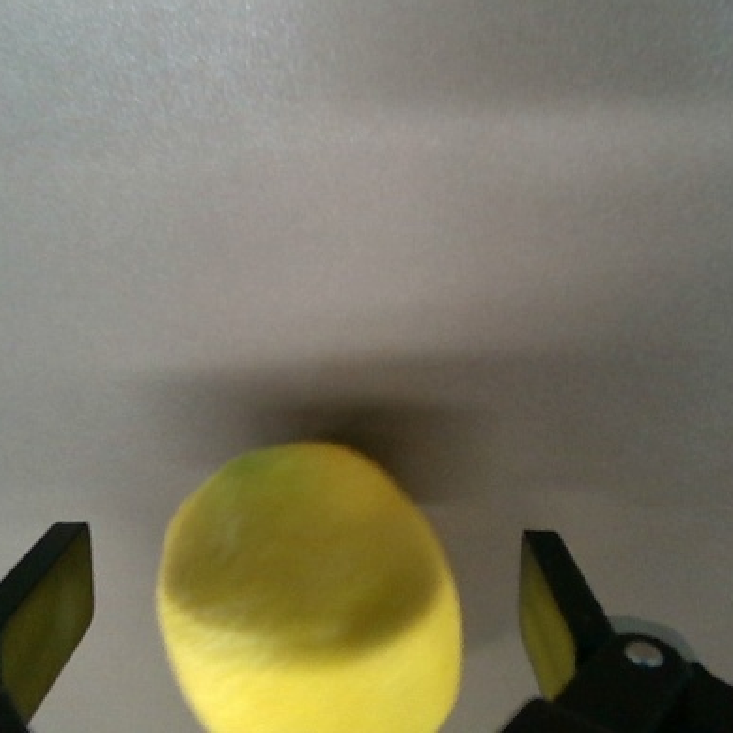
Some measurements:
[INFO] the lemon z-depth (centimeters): 13.5
